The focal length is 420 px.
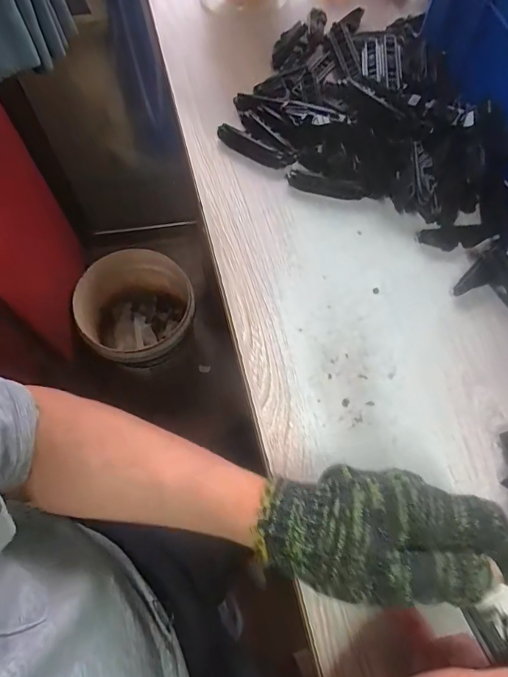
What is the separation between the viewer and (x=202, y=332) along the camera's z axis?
1119 millimetres

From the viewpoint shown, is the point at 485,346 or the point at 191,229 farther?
the point at 191,229

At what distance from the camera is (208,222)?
1.383 feet

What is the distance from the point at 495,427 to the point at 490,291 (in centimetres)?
12.8

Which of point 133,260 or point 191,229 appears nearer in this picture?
point 133,260

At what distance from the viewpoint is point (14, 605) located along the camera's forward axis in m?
0.263

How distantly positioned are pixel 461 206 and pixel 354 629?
15.10 inches

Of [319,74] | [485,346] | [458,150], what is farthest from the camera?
[319,74]

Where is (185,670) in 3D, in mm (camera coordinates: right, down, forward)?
(-56, 273, 346)

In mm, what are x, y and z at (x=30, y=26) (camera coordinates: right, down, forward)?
(-275, -385, 531)

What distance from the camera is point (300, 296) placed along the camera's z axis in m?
0.392

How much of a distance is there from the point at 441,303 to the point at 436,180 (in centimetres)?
12.7

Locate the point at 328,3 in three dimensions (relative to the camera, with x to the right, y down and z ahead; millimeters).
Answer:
(105, -469, 599)

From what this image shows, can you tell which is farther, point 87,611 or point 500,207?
point 500,207

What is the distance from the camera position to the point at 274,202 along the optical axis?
442 millimetres

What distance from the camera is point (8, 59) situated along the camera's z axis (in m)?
0.609

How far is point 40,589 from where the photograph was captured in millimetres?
287

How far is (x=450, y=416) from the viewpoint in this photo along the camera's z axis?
0.356 m

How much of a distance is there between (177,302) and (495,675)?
3.341 feet

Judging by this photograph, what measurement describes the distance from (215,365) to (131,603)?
2.659 feet

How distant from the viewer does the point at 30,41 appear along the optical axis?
1.834ft

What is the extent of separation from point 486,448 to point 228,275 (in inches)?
10.51

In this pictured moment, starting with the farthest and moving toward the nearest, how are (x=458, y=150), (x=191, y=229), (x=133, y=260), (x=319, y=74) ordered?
(x=191, y=229) > (x=133, y=260) > (x=319, y=74) > (x=458, y=150)
